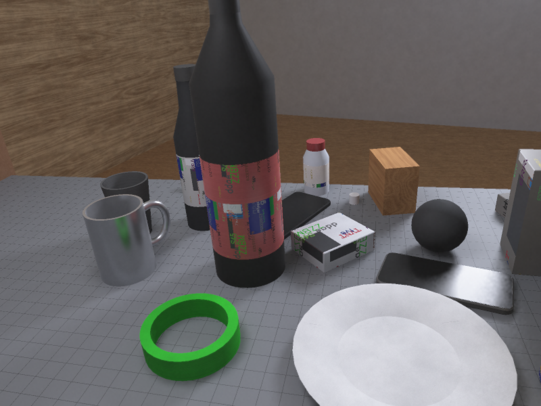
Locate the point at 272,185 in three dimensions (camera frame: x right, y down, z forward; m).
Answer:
(0.002, -0.019, 0.469)

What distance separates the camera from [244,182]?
1.475 feet

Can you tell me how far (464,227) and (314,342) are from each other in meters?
0.243

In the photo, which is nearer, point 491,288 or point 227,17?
point 227,17

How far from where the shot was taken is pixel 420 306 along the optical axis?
1.461ft

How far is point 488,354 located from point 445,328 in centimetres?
4.6

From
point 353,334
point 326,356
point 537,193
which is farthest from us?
point 537,193

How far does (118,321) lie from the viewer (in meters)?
0.471

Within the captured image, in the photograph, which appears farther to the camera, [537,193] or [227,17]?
[537,193]

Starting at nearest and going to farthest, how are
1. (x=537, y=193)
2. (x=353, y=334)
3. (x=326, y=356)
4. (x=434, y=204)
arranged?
(x=326, y=356)
(x=353, y=334)
(x=537, y=193)
(x=434, y=204)

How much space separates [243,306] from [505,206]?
0.400m

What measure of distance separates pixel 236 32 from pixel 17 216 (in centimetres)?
53.5

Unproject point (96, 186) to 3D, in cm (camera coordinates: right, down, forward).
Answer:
(-33.1, -3.2, 82.2)

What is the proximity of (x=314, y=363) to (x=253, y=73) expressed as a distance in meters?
0.274

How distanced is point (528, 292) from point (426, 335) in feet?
0.471

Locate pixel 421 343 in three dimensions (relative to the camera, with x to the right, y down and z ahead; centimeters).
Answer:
(14.3, 13.3, 40.8)

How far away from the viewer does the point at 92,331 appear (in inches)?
18.05

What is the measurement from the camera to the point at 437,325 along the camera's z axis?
0.425 m

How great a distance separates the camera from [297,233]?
55.8cm

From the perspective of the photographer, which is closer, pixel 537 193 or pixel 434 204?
pixel 537 193

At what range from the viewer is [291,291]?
1.634 ft

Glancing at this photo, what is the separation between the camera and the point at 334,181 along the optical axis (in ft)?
9.203

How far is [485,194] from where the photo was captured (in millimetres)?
686
